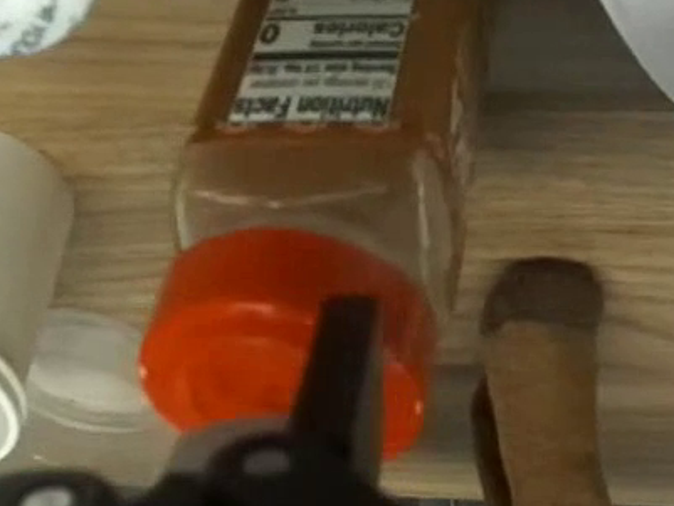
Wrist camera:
The spot at pixel (560, 360) appears at a camera distance of 0.30 m.
From the lens, the spot at pixel (209, 96) is about 0.21 m away.
Comparing the spot at pixel (377, 343) with the spot at pixel (567, 444), the object at greater depth is the spot at pixel (567, 444).
Along the camera's viewing axis, the spot at pixel (631, 86) is 0.27 m out.
From the spot at pixel (377, 343) to the spot at pixel (622, 244) it is 0.18 m.
A string stretched from the spot at pixel (394, 316) to the spot at pixel (567, 444) would measure 0.13 m.
The estimated depth of the spot at pixel (394, 316) from the camera is 0.18 m.
